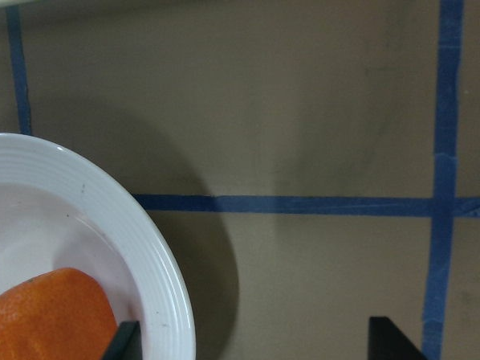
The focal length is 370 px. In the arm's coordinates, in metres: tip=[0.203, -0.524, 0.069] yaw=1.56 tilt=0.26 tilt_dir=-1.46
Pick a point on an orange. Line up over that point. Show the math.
Orange: at (42, 329)
Spot straight below the gripper: (271, 278)
Offset right in the picture ≈ -0.109 m
Offset up in the picture ≈ -0.015 m
Picture right, in the arm's axes = (cos(yaw), sin(yaw)) = (cos(1.56), sin(1.56)) = (0.011, 1.000)
Picture up, in the arm's axes = (-sin(yaw), cos(yaw)) = (-1.000, 0.011)
Move = offset right · picture right + offset up · picture up = -0.109 · (0.011, 1.000) + (-0.015) · (-1.000, 0.011) = (0.014, -0.109) m
New position = tip + move = (0.203, -0.524) + (0.014, -0.109) = (0.217, -0.633) m
Distance to move = √(0.014² + (-0.109)²) = 0.110 m
Lined up already (within 0.02 m)? 0.110 ≥ 0.02, so no
